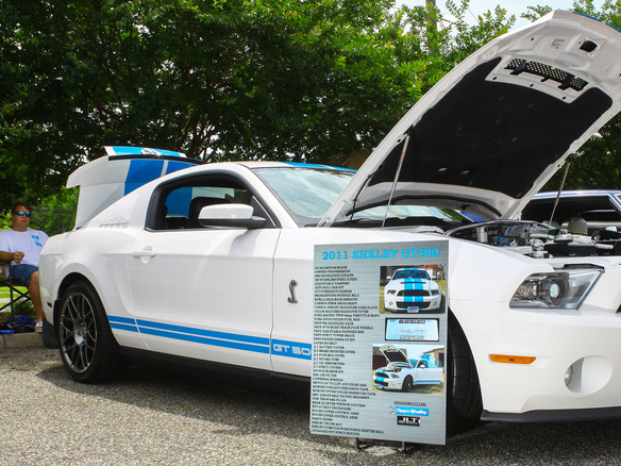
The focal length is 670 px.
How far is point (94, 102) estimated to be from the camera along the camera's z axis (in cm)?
976

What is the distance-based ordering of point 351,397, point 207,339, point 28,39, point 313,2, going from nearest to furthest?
point 351,397, point 207,339, point 28,39, point 313,2

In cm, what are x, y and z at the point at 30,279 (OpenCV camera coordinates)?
(-316, 52, 769)

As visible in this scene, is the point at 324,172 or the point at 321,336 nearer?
the point at 321,336

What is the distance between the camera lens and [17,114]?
8.46 meters

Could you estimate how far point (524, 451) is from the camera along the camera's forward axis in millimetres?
3169

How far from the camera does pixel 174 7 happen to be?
8.32m

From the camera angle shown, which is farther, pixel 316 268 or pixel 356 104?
pixel 356 104

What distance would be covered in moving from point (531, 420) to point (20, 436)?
2.69m

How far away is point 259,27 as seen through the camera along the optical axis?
897cm

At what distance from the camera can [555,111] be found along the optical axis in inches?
158

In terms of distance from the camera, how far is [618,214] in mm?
6906

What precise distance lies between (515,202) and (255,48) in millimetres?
5688

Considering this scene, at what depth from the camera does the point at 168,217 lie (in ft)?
16.9

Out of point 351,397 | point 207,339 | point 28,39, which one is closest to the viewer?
point 351,397

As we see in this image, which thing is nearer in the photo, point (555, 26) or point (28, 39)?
point (555, 26)

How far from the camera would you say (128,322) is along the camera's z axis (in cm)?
466

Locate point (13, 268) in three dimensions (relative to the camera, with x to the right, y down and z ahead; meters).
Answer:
(-3.42, 0.41, 7.85)

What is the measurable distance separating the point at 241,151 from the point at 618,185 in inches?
417

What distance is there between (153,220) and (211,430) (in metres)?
1.70

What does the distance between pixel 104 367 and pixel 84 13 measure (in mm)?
5692

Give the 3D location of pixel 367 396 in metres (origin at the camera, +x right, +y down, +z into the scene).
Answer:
(0.27, 0.77, 3.13)

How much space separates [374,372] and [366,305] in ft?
1.04
